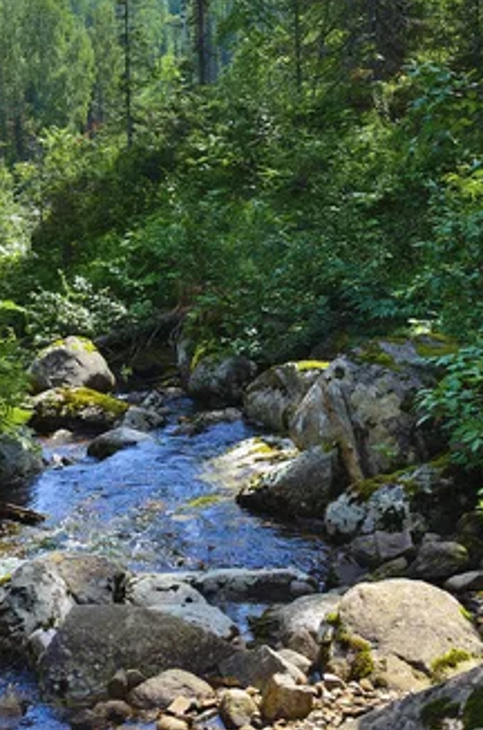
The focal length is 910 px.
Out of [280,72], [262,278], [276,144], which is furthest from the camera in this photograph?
[280,72]

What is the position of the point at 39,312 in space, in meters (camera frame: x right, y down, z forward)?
(-4.13, -1.07, 18.39)

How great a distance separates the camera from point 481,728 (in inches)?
143

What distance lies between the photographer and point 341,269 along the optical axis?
12.8 m

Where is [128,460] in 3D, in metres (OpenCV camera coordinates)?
(-1.43, 1.18, 11.67)

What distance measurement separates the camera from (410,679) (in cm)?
576

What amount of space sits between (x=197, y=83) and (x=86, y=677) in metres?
23.6

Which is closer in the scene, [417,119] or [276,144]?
[417,119]

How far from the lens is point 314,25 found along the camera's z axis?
2634 cm

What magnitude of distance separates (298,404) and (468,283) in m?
2.92

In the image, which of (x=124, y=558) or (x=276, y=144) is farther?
(x=276, y=144)

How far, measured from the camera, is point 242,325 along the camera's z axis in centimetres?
1451

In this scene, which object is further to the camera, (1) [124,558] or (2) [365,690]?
(1) [124,558]

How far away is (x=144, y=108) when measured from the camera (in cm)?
2762

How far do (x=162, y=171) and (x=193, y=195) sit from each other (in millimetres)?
2907

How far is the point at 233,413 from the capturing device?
1320cm

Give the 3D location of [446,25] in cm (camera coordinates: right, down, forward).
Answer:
(509, -839, 2214)

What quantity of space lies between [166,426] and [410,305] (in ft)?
12.9

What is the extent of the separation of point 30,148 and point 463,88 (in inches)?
2930

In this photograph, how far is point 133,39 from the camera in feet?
155

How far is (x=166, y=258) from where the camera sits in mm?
18128

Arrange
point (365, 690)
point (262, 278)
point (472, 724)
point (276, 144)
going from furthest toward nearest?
point (276, 144), point (262, 278), point (365, 690), point (472, 724)

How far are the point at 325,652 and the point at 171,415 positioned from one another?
26.1 ft
